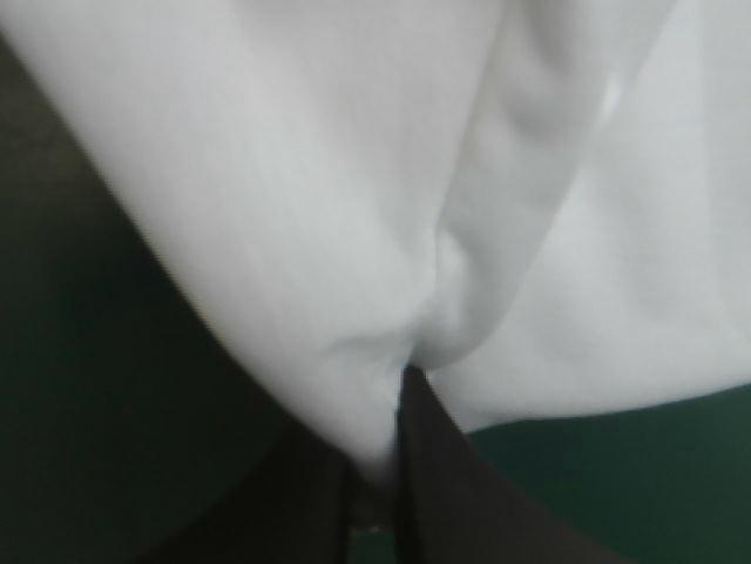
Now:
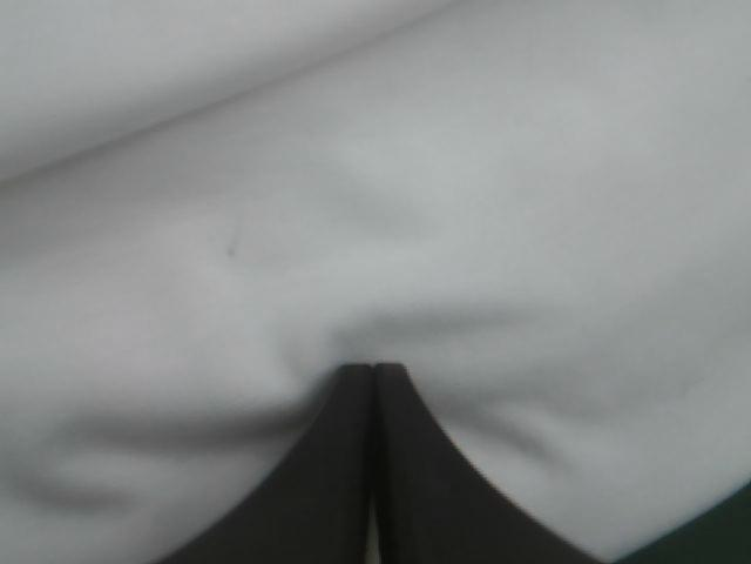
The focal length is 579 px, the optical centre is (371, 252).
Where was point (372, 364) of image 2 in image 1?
moved
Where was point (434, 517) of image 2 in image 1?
on the gripper
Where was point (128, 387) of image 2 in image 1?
out of view
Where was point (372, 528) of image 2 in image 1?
on the gripper
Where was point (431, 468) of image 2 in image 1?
on the gripper
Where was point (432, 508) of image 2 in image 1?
on the gripper
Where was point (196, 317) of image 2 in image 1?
out of view
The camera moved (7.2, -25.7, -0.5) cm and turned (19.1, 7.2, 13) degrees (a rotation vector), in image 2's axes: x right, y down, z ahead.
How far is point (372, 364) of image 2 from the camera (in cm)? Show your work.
Same point in image 1: it moved, so can't triangulate
Estimated depth ≈ 11.7 cm
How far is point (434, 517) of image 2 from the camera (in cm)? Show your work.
Same point in image 1: it moves with the camera, so can't triangulate
Estimated depth ≈ 6.7 cm
